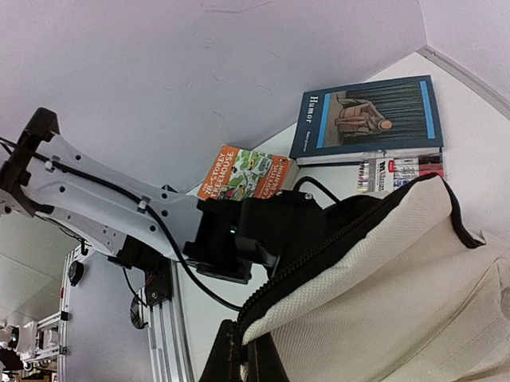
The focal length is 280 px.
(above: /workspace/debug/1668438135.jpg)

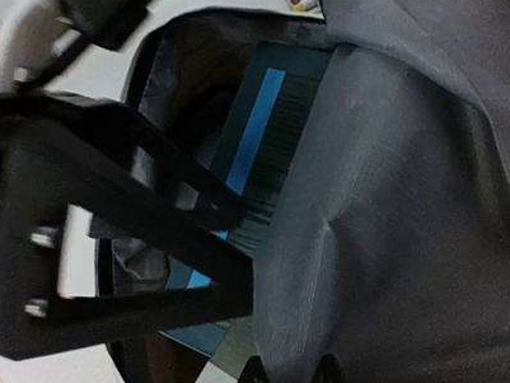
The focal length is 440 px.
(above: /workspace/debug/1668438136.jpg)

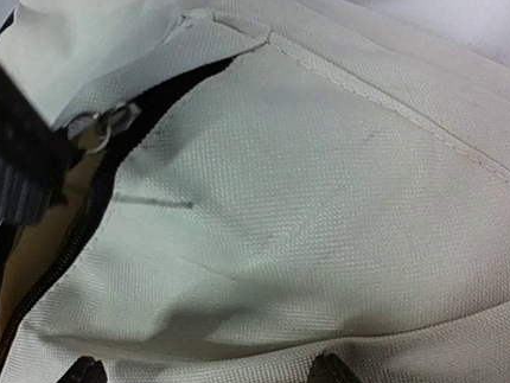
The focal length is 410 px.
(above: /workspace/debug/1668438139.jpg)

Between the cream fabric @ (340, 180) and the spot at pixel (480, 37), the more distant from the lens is the spot at pixel (480, 37).
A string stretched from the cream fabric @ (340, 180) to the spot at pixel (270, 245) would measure 0.023 meters.
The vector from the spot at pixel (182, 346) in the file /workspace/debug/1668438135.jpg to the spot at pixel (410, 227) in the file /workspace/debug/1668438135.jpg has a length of 0.460 meters.
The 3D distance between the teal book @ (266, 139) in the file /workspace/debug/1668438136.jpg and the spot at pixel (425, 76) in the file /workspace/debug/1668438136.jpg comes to 0.108 meters.
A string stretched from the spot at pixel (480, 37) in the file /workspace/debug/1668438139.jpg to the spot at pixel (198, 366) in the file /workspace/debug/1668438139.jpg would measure 0.229 meters.
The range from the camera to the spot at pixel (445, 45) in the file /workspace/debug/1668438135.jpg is 0.439 meters.
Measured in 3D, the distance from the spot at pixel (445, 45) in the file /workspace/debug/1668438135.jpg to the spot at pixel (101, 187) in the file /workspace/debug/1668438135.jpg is 0.686 meters.
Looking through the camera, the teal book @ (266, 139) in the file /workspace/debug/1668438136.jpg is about 0.232 meters away.
